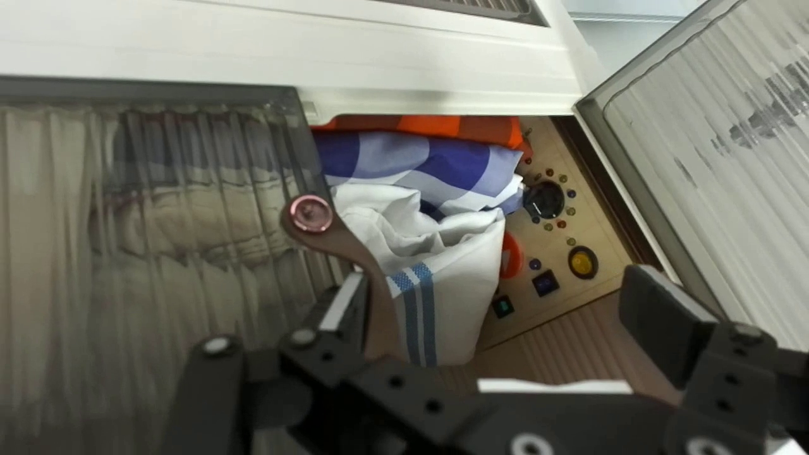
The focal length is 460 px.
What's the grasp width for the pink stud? 1.5 centimeters
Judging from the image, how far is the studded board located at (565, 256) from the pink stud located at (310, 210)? 21.2 centimeters
